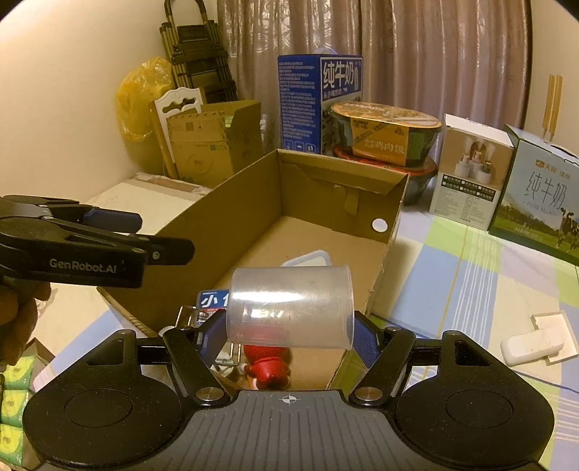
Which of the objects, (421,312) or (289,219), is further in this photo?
(289,219)

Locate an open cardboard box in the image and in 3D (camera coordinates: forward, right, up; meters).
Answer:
(224, 225), at (0.356, -0.086, 0.034)

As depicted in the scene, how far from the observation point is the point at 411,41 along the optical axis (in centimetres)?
94.8

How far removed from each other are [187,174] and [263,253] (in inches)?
41.40

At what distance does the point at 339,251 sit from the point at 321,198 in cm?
8.9

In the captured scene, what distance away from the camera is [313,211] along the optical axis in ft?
1.477

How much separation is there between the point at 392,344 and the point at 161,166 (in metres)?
1.594

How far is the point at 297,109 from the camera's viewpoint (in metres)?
0.471

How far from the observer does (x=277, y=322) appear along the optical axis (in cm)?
12.7

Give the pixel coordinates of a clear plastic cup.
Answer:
(289, 308)

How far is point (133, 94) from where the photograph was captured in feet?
3.442

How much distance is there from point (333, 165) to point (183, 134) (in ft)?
3.394

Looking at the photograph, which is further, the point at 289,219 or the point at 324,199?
the point at 289,219

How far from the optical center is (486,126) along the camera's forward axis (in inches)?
14.62

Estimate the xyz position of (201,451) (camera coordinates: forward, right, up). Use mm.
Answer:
(38, -16, -37)

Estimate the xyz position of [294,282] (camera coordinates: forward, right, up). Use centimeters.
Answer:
(13.6, 0.3, -1.6)

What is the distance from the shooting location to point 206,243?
0.332 metres

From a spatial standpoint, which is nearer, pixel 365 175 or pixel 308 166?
pixel 365 175

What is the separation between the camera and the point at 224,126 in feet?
3.317
